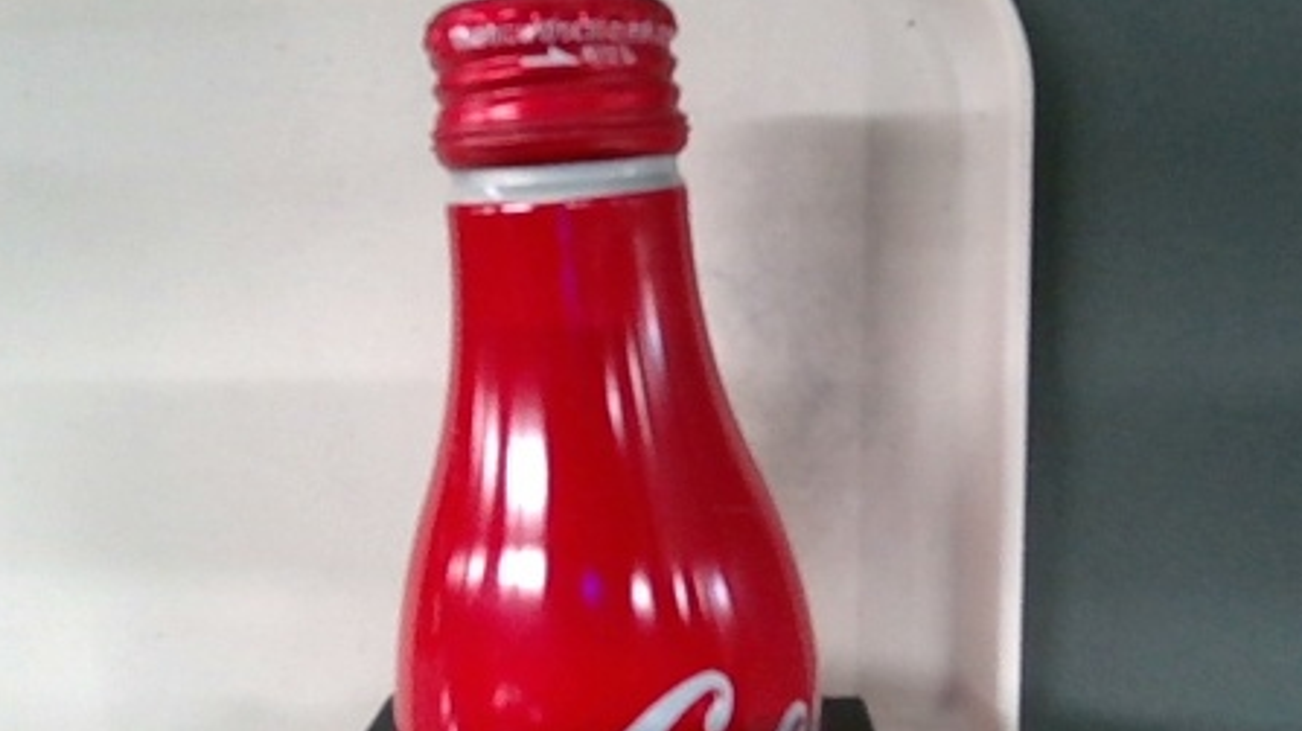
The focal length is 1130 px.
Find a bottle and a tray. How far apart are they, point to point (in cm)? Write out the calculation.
Bottle: at (607, 668), depth ≈ 11.5 cm
Tray: at (97, 292), depth ≈ 20.9 cm
Gap in the image plane ≈ 11.1 cm
Depth gap = 20.9 - 11.5 = 9.4 cm
Total distance = sqrt(gap in the image plane^2 + depth gap^2) = sqrt(11.1^2 + 9.4^2) = 14.5 cm
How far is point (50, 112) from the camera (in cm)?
20.9
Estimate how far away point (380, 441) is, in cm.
20.1
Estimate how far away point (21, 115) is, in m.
0.210
